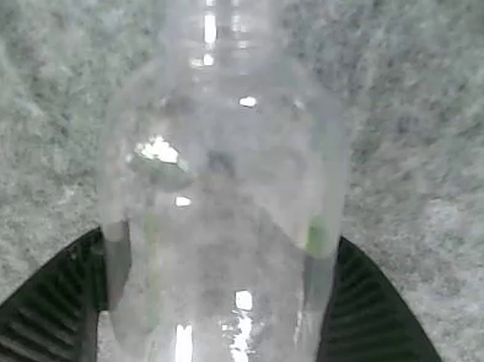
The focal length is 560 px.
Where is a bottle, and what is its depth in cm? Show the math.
Location: (222, 177)
Opposite edges: (100, 199), (343, 199)
Apparent size = 343 - 100 = 243 px
Actual size ≈ 5.3 cm
Distance from the camera = focal length * actual size / apparent size = 560 * 5.3 / 243 = 12.2 cm
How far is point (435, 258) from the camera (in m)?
0.13
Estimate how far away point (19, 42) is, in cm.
11.3
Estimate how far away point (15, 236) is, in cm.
13.4
